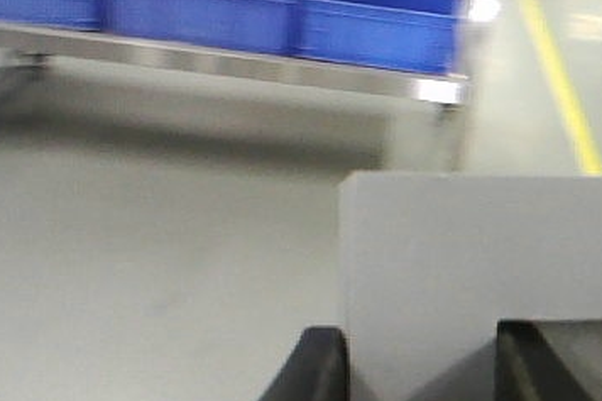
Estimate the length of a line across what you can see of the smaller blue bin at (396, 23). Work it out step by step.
Real span ≈ 38.9 cm
Edges: (303, 12), (456, 31)
Span in the image = √((456 - 303)² + (31 - 12)²) = 154 px
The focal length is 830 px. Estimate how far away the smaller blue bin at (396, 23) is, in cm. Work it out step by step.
Distance = focal length × real span / span in the image = 830 × 38.9 / 154 = 209.7 cm
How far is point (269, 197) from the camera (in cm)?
227.0
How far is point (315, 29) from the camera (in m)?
2.13
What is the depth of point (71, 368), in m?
1.58
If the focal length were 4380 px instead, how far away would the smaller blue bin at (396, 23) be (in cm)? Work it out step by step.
Distance = focal length × real span / span in the image = 4380 × 38.9 / 154 = 1106.4 cm
